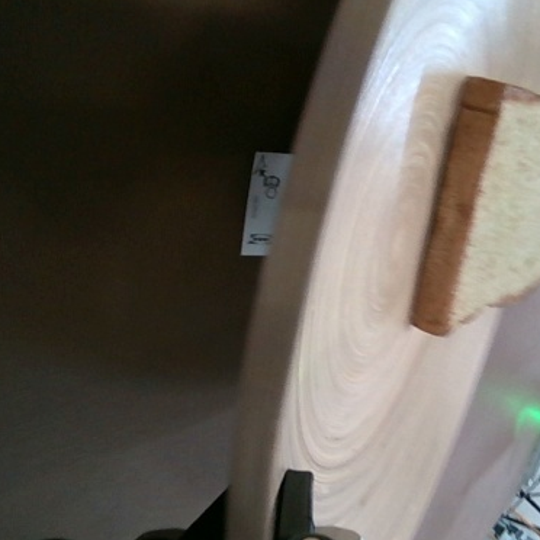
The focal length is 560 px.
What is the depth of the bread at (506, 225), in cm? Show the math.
Actual size ~ 8.3 cm
Endpoints: (487, 307), (538, 96)
Apparent size = sqrt((538 - 487)**2 + (307 - 96)**2) = 217 px
Depth = focal length * actual size / apparent size = 560 * 8.3 / 217 = 21.4 cm
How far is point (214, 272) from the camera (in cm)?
19.0
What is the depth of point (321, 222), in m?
0.10
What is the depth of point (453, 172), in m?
0.19
